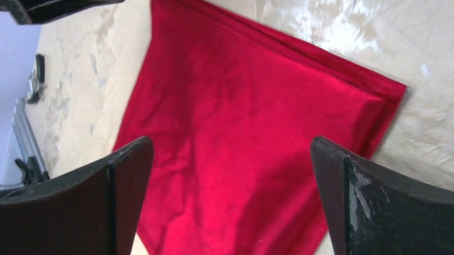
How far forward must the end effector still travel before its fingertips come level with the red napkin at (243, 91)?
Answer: 0.065 meters
